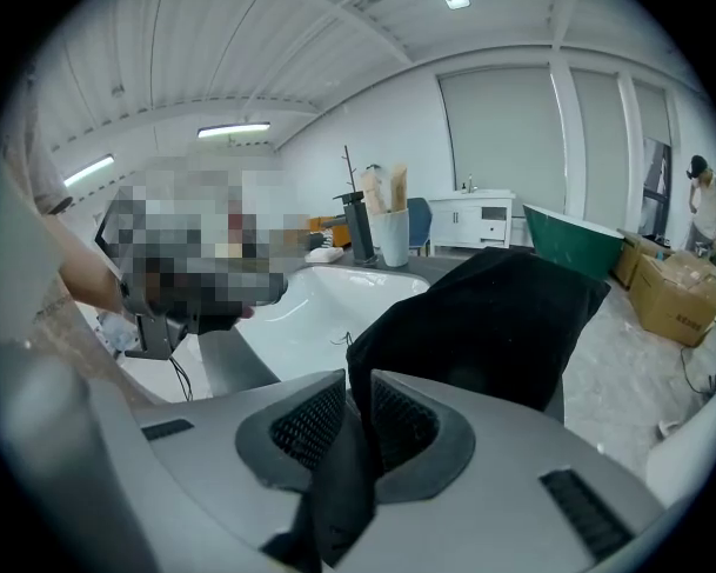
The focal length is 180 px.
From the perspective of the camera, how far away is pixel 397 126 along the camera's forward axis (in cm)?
212.7

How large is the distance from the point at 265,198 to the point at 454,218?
171.73 inches

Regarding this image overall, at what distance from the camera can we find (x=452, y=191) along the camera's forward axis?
220.4 cm

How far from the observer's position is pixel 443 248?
2.351 meters

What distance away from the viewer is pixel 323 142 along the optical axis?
2.953 meters

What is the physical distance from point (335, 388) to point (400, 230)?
1.100 ft

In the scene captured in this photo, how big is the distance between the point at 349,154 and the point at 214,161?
3.146 metres

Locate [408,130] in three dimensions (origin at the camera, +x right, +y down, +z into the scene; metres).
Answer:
(0.747, -2.334, 2.076)

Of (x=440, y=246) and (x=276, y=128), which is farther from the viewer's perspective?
(x=276, y=128)

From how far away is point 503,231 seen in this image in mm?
1639

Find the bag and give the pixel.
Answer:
[492,322]

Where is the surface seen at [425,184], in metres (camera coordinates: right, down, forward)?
(1.015, -1.557, 2.379)

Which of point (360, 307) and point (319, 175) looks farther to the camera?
point (319, 175)

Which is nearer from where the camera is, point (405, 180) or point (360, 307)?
point (405, 180)

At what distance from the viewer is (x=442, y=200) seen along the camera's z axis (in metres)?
1.900

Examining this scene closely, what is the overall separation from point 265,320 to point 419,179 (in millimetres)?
2867

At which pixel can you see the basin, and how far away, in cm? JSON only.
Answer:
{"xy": [313, 313], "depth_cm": 48.8}

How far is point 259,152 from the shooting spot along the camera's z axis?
351.9cm

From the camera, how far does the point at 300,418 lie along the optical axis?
0.211 ft
